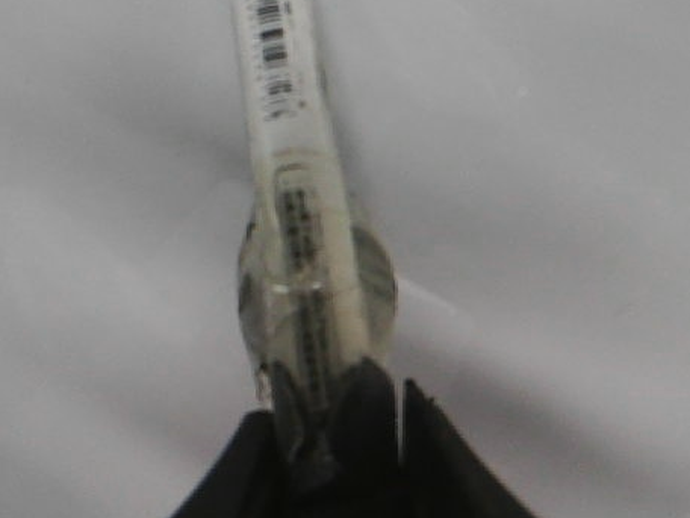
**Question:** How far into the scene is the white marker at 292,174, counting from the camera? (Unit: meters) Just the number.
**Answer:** 0.127

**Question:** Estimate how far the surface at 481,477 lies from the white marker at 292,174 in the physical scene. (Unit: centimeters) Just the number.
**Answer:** 6.1

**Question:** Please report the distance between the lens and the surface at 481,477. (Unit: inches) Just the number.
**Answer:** 3.5

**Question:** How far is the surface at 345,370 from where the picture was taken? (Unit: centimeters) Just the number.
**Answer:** 10.9

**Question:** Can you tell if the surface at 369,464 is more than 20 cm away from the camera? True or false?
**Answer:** False

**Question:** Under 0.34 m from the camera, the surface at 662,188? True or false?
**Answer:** True

